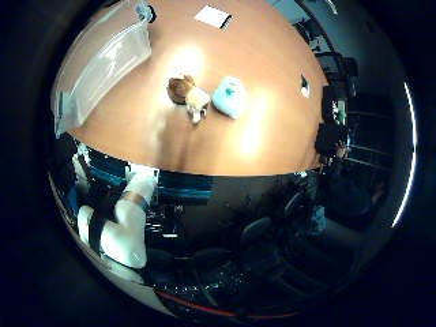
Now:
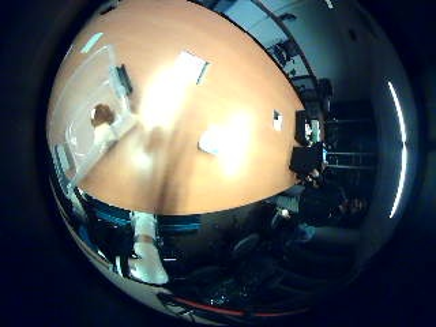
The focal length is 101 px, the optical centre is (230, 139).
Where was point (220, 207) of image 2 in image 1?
[236, 172]
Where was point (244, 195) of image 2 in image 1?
[267, 162]
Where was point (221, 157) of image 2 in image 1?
[245, 106]
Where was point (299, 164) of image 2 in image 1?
[324, 141]
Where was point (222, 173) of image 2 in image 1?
[245, 127]
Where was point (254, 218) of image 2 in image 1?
[266, 201]
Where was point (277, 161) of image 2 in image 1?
[303, 132]
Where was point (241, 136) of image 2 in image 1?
[268, 89]
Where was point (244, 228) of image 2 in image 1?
[255, 210]
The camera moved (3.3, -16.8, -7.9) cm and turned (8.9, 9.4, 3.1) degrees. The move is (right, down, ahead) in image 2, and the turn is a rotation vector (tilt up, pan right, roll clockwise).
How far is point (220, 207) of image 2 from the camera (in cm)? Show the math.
Match in image 1: (236, 172)
Lens distortion: too large to triangulate
Estimated depth ≈ 50.8 cm
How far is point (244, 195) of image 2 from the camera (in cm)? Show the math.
Match in image 1: (267, 162)
Lens distortion: too large to triangulate
Estimated depth ≈ 62.1 cm
